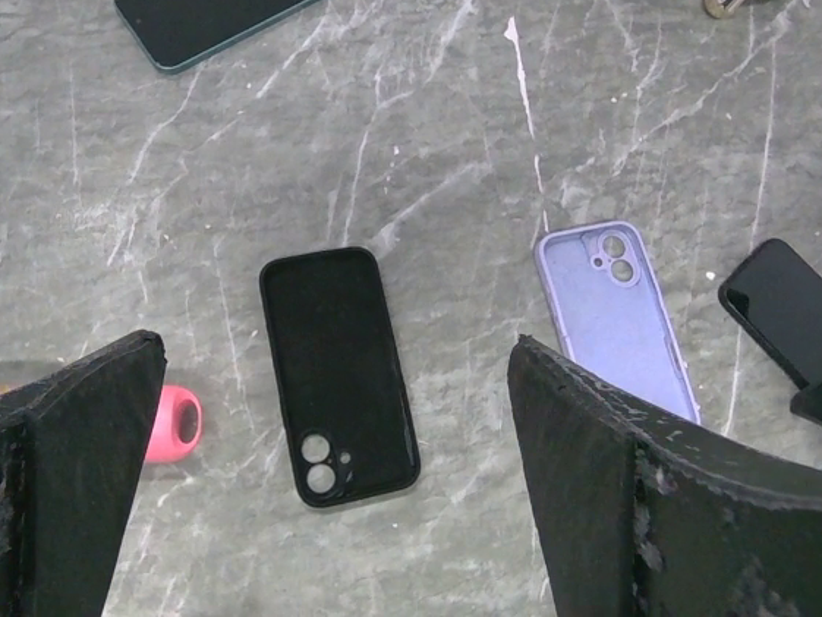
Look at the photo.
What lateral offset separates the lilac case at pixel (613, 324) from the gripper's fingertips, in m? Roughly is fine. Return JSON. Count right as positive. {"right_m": 0.18}
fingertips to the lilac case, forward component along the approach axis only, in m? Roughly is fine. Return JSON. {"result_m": 0.16}
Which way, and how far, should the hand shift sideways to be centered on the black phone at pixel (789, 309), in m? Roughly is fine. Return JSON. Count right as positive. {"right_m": 0.31}
